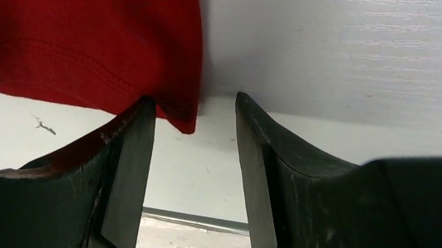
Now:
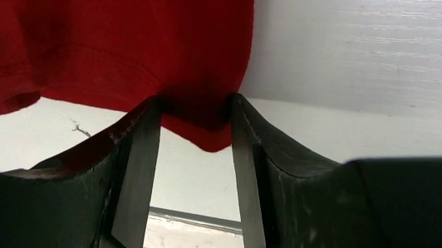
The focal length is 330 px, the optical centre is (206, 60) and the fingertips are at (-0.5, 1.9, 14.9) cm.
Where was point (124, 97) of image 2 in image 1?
[80, 93]
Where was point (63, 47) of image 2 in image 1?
[12, 42]
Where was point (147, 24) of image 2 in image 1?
[91, 16]
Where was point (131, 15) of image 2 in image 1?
[75, 7]
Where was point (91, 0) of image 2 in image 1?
out of view
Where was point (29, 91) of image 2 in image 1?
out of view
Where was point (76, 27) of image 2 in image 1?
[21, 20]
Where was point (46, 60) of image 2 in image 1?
out of view
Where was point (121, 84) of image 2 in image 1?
[76, 79]
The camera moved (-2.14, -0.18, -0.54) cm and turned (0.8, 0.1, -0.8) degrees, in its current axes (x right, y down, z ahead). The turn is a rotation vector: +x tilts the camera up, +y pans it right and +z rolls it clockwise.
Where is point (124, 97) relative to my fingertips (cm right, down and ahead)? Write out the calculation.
Match in image 1: (80, 93)
Lens distortion: small
Without the rotation = (80, 93) rotated by (-0.8, -0.1, 0.8) degrees = (79, 96)
Shift in x = 79 − 124 = -45 px
Pixels from centre = 79 − 206 = -127 px
Depth = (focal length × move right − pixels from centre × move ahead) ÷ shift = (330 × (-2.14) − (-127) × (-0.54)) ÷ (-45) = (-706.2 − 68.58) ÷ (-45) = -774.78 ÷ (-45) = 17.2 cm
Right of the camera = (x − centre x) × depth ÷ focal length = (124 − 206) × 17.2 ÷ 330 = -4.3 cm
Down from the camera = (y − centre y) × depth ÷ focal length = (97 − 60) × 17.2 ÷ 330 = 1.9 cm
Offset = (right, down, depth) − fingertips = (-4.3, 1.9, 17.2) − (-0.5, 1.9, 14.9) = (-3.8, 0.0, 2.3) cm
Between the fingers? maybe
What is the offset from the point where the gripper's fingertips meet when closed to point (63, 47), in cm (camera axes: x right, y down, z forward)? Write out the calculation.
Match in image 1: (12, 42)
Lens distortion: small
Without the rotation = (12, 42) rotated by (-0.8, -0.1, 0.8) degrees = (12, 44)
Shift in x = 12 − 63 = -51 px
Pixels from centre = 12 − 206 = -194 px
Depth = (focal length × move right − pixels from centre × move ahead) ÷ shift = (330 × (-2.14) − (-194) × (-0.54)) ÷ (-51) = (-706.2 − 104.76) ÷ (-51) = -810.96 ÷ (-51) = 15.9 cm
Right of the camera = (x − centre x) × depth ÷ focal length = (63 − 206) × 15.9 ÷ 330 = -6.9 cm
Down from the camera = (y − centre y) × depth ÷ focal length = (47 − 60) × 15.9 ÷ 330 = -0.6 cm
Offset = (right, down, depth) − fingertips = (-6.9, -0.6, 15.9) − (-0.5, 1.9, 14.9) = (-6.4, -2.5, 1.0) cm
Between the fingers? no
